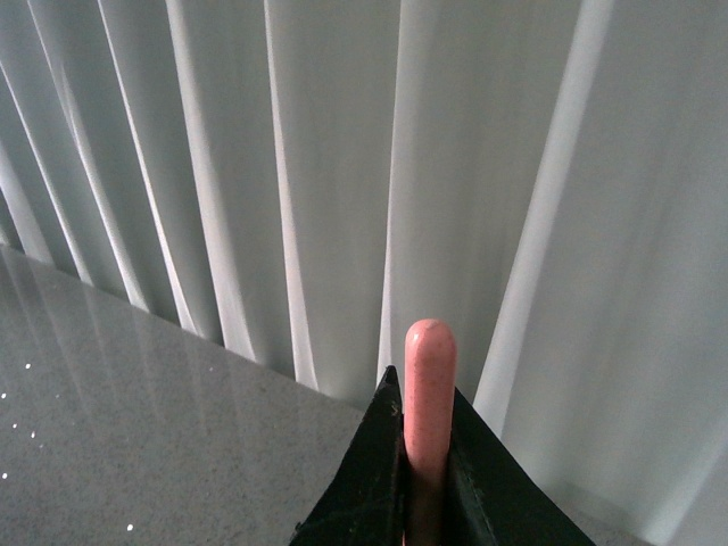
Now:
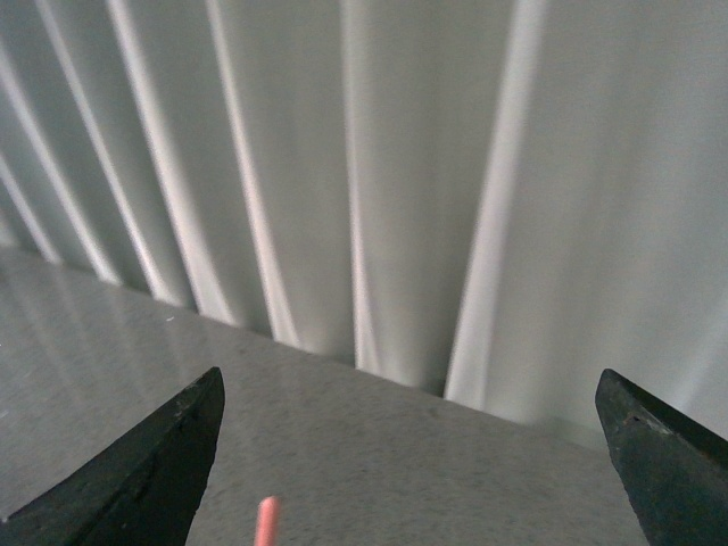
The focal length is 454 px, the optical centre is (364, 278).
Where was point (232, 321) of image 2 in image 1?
[255, 358]
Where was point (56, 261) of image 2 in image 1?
[89, 281]
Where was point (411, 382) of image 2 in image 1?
hidden
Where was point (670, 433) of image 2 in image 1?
on the gripper
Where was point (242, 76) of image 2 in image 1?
[292, 140]
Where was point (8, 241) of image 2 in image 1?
[42, 257]
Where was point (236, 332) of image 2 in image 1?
[258, 370]
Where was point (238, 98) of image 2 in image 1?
[286, 159]
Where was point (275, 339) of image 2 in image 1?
[296, 380]
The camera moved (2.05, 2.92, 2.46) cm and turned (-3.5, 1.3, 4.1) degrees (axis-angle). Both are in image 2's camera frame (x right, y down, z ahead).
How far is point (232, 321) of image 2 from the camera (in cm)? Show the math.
Match in image 1: (255, 358)
Lens distortion: small
Without the rotation = (255, 358) rotated by (3.5, -1.3, -4.1) degrees = (250, 338)
Shift in x = 250 - 232 = 18 px
Pixels from centre = 250 - 364 = -114 px
Depth = (focal length * move right - pixels from centre * move ahead) / shift = (454 * 2.05 - (-114) * 2.46) / 18 = (930.7 - (-280.44)) / 18 = 1211.14 / 18 = 67.3 cm
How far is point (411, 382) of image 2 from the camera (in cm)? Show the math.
Match in image 1: hidden, so can't triangulate
Depth ≈ 56.1 cm
